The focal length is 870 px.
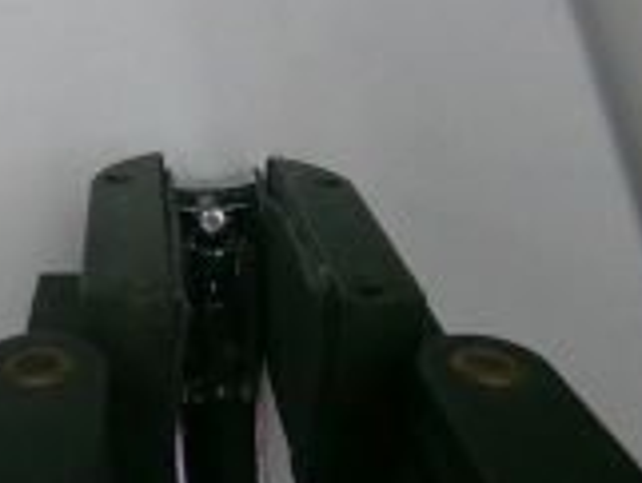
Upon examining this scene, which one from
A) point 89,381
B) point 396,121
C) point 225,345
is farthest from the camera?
point 396,121

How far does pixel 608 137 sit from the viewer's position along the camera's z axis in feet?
0.40

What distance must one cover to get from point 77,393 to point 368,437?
0.03 metres

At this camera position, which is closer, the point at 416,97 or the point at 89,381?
the point at 89,381

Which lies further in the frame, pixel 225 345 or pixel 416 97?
pixel 416 97

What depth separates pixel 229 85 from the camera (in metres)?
0.11

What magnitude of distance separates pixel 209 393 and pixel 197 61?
45 mm

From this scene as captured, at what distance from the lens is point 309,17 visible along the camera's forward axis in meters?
0.12

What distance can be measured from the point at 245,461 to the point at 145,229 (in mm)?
29

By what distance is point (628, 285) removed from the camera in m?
0.12

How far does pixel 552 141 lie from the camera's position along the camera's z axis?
0.12 metres

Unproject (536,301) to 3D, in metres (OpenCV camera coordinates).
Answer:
(0.026, 0.007, 0.119)

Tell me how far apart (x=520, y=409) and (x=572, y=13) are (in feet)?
0.24

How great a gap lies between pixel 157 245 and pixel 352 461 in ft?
0.08

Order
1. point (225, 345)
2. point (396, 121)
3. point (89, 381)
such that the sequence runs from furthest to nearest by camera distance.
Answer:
point (396, 121)
point (225, 345)
point (89, 381)

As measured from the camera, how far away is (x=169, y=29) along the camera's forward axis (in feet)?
0.37

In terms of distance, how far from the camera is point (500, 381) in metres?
0.07

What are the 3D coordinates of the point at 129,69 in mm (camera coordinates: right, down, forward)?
(-25, -23, 111)

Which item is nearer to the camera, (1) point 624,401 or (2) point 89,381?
(2) point 89,381

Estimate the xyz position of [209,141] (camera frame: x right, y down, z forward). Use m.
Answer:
(-0.015, -0.013, 0.112)

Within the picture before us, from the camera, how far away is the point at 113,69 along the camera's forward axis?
0.11 meters

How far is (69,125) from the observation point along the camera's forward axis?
0.11 m
